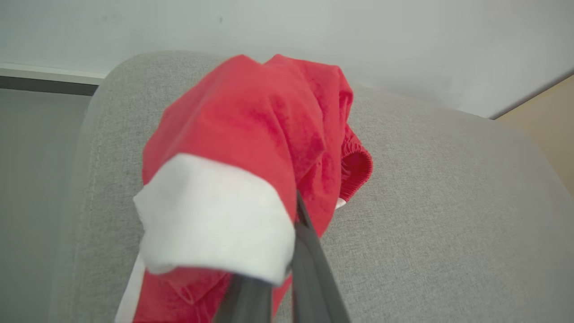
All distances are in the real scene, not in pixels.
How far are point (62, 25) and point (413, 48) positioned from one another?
689mm

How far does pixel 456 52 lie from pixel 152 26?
65.0 cm

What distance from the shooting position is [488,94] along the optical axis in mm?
634

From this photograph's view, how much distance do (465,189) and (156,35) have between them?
0.541m

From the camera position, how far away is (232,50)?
444 millimetres

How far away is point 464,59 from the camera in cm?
51.4

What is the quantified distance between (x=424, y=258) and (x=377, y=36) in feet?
1.509

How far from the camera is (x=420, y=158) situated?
0.234m

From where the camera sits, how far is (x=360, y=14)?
1.332 ft

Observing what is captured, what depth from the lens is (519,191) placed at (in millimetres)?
274

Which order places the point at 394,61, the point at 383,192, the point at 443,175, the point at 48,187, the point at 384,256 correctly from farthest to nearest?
the point at 394,61 → the point at 48,187 → the point at 443,175 → the point at 383,192 → the point at 384,256

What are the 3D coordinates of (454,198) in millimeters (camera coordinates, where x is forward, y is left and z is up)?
(219, -172, -20)

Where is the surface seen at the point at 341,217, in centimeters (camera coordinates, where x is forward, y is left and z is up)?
(17.7, -4.5, -3.1)

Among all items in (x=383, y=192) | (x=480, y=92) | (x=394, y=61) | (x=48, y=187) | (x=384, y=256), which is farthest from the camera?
(x=480, y=92)

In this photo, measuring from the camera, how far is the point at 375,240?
0.175 m

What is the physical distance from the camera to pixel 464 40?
18.41 inches

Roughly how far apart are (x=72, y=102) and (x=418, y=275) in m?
0.711

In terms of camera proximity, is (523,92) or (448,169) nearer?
(448,169)

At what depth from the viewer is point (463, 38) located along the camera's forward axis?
18.26 inches

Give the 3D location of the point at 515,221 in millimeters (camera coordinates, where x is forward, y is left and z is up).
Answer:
(240, -264, -50)

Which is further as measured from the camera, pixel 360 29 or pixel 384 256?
pixel 360 29

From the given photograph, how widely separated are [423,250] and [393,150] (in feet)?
0.332

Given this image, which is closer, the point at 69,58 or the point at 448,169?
the point at 448,169
